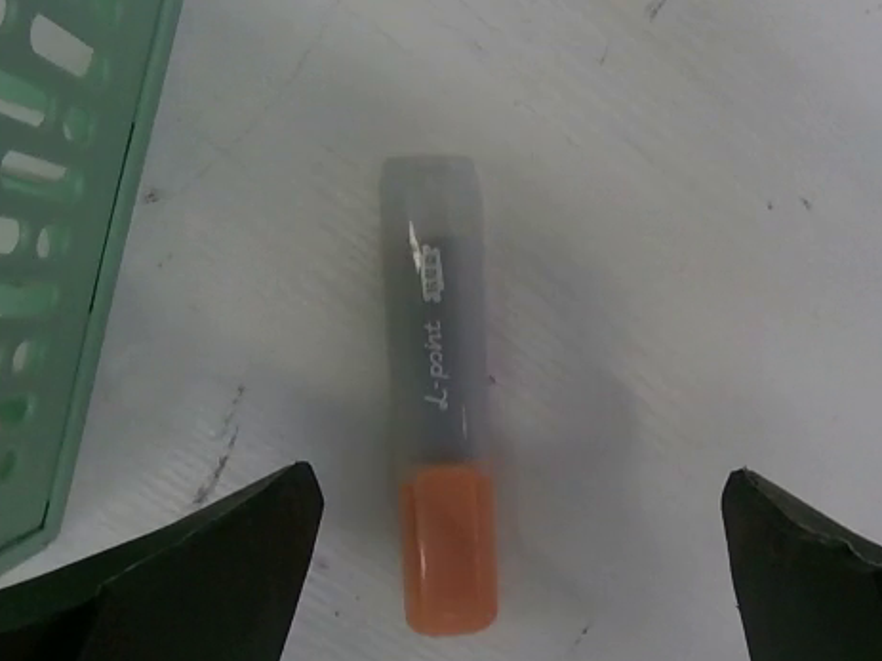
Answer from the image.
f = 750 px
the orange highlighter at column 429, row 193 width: 2.3cm
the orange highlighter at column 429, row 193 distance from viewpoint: 18.0cm
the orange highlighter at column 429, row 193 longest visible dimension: 11.6cm
